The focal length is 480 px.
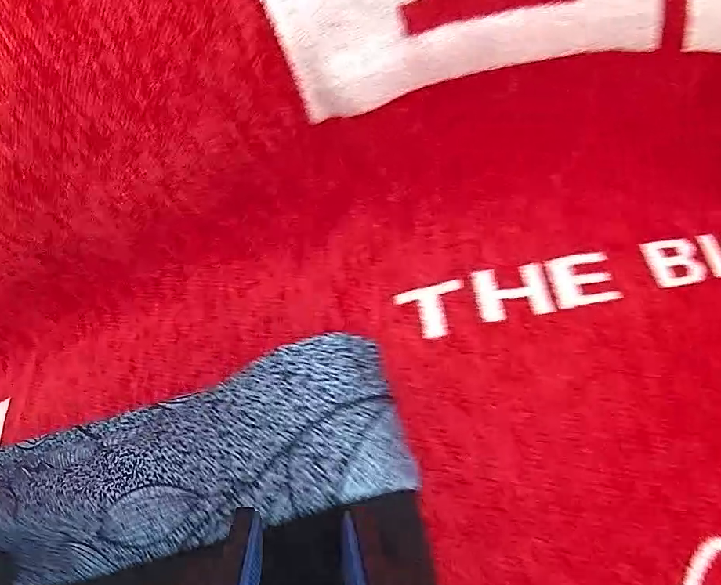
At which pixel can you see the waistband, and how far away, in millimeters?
[193, 486], 151 millimeters

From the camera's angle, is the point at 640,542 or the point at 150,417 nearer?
the point at 640,542

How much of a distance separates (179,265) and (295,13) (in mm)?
139

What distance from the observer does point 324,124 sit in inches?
7.50

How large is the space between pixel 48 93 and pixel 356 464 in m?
0.18

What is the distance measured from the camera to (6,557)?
0.15 m

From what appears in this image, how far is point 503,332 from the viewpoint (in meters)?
0.18

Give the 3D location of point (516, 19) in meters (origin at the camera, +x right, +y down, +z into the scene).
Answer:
(0.063, -0.111, 0.162)

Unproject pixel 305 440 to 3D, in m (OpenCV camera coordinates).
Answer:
(-0.018, 0.048, 0.151)

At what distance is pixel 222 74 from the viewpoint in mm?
162

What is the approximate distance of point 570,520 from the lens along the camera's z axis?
0.14m

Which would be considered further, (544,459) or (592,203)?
(592,203)

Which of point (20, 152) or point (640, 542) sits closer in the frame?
point (640, 542)

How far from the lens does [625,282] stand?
184 millimetres

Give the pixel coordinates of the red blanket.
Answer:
(154,142)

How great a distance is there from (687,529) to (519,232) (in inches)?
5.46

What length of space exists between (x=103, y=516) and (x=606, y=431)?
193 millimetres

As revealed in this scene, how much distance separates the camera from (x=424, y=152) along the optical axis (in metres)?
0.21

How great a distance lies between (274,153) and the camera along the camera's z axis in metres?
0.20
